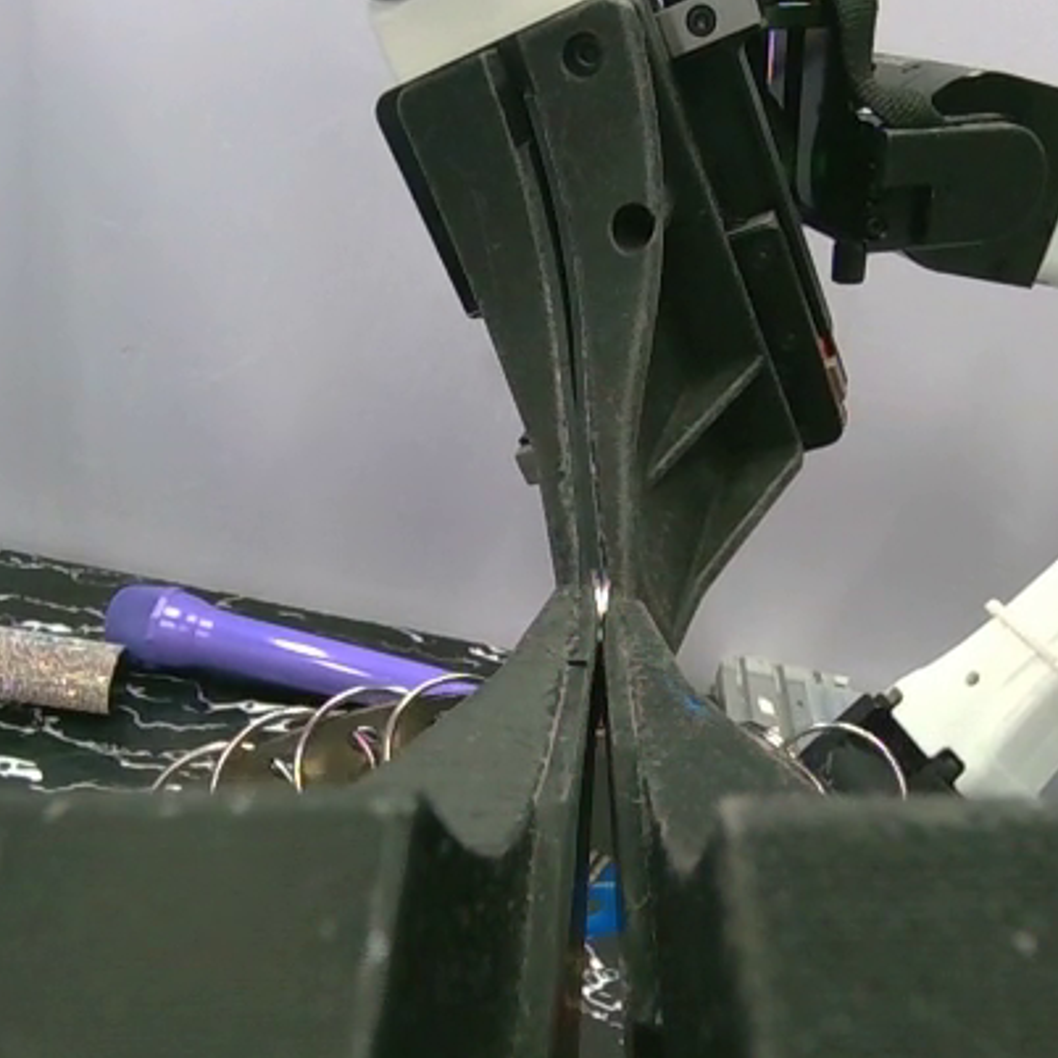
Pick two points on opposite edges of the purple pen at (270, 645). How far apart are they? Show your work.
Physical size ≈ 20.0 cm
Edge pixels: (105, 617), (442, 675)
Apparent size = sqrt((442 - 105)^2 + (675 - 617)^2) = 342 px
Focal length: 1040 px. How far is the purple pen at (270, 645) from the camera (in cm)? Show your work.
Depth = focal length * physical size / apparent size = 1040 * 20.0 / 342 = 60.8 cm
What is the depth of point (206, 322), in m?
0.664
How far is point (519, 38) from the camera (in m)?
0.187
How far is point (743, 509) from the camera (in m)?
0.204
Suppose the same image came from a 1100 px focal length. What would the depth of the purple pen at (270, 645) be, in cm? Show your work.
Depth = focal length * physical size / apparent size = 1100 * 20.0 / 342 = 64.3 cm
